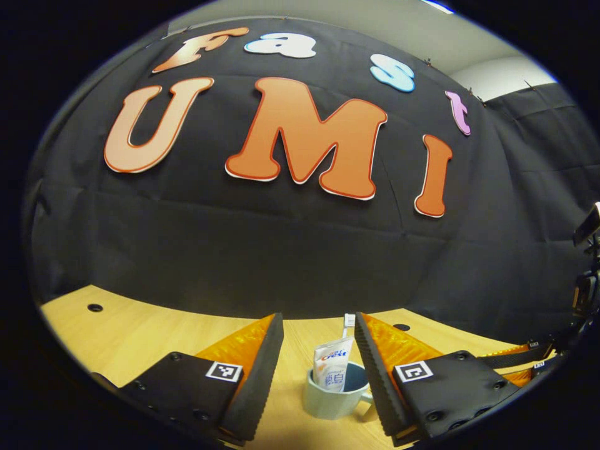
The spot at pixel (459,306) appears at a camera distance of 64.8 cm.
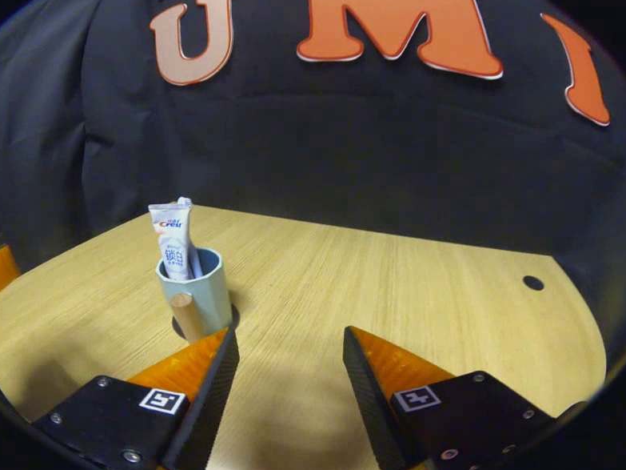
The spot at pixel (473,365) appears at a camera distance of 24.2 cm.
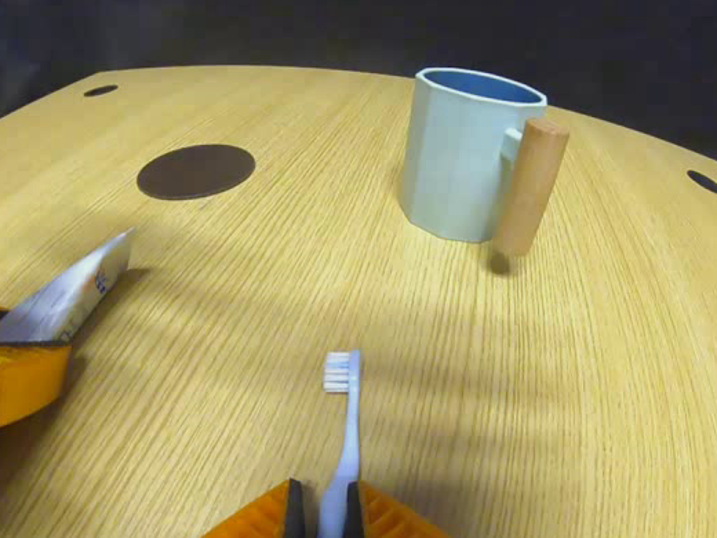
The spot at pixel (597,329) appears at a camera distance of 22.2 cm.
